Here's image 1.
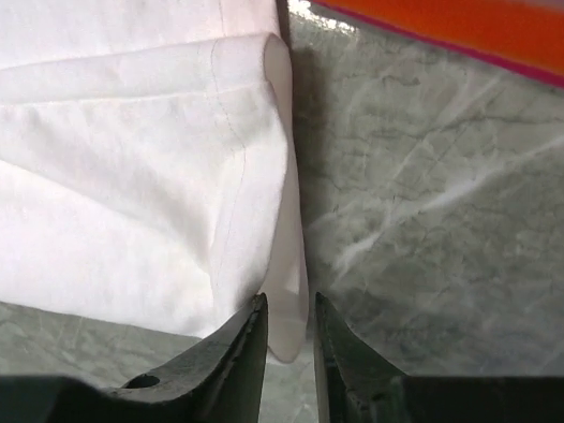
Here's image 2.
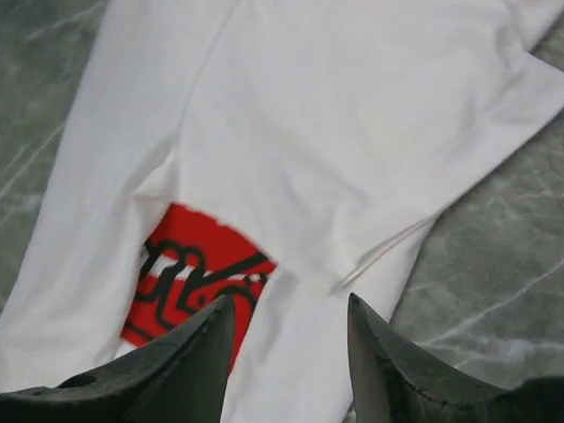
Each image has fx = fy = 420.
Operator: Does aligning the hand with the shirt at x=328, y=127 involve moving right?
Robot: yes
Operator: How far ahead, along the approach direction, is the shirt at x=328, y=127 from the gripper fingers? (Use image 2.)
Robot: 14.6 centimetres
